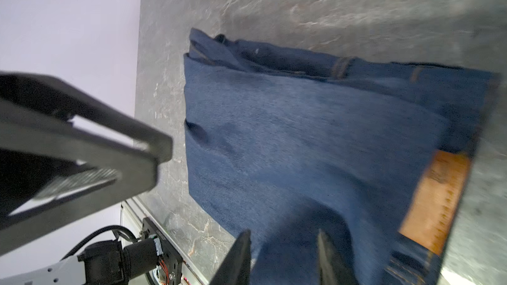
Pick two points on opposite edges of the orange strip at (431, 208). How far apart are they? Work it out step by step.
Real span ≈ 6.4 cm
Endpoints: (419, 243), (451, 153)
Span in the image = sqrt((451 - 419)^2 + (243 - 153)^2) = 96 px
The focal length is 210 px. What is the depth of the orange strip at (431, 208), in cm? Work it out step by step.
Depth = focal length * real span / span in the image = 210 * 6.4 / 96 = 14.0 cm
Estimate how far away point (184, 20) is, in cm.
39.3
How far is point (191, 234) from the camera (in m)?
0.380
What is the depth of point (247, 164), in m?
0.203
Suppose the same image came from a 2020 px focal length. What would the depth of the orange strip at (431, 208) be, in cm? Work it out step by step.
Depth = focal length * real span / span in the image = 2020 * 6.4 / 96 = 134.7 cm
